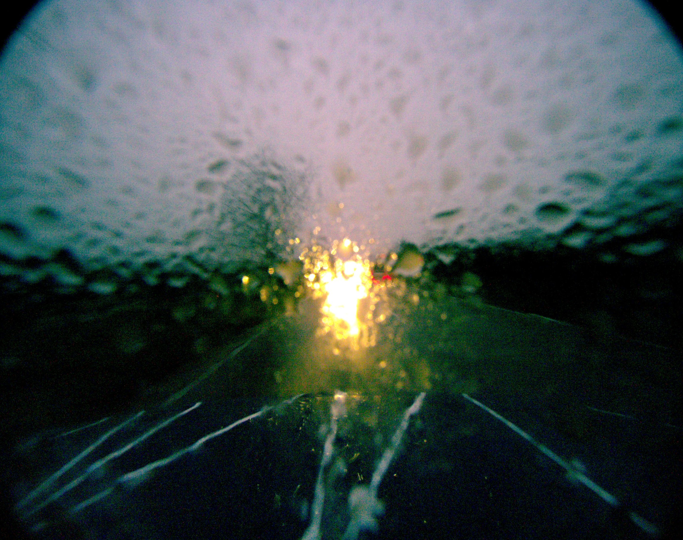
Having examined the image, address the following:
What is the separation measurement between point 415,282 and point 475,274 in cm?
1017

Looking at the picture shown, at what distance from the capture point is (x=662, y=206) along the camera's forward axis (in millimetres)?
8915

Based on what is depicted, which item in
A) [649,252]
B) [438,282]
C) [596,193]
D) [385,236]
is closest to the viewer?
[385,236]

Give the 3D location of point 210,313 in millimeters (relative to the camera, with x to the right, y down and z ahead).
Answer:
(-6671, 2045, 12089)

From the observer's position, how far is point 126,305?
64.6 feet

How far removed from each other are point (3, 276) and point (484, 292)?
2790 centimetres

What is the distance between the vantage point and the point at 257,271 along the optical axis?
752 inches

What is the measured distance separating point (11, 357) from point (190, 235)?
6967mm

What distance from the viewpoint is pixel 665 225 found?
26.4 ft

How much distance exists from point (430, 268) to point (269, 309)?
2127 centimetres

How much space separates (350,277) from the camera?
24853mm

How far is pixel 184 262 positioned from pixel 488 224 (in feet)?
44.1

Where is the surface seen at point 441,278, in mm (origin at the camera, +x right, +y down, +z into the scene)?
(9554, 547, 23158)

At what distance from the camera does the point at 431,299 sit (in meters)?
12.7

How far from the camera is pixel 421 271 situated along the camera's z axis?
3332cm

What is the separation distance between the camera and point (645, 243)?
26.2ft

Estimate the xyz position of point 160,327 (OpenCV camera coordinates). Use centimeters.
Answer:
(-668, 202, 880)

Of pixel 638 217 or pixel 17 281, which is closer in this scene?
pixel 638 217

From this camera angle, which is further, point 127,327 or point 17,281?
point 17,281

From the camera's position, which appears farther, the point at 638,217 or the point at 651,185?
the point at 651,185

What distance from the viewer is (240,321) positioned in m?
8.57

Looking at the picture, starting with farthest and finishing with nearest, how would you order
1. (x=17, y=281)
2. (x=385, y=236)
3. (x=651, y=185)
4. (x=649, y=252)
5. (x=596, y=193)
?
(x=17, y=281), (x=596, y=193), (x=651, y=185), (x=649, y=252), (x=385, y=236)

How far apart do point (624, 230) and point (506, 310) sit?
17.3 feet
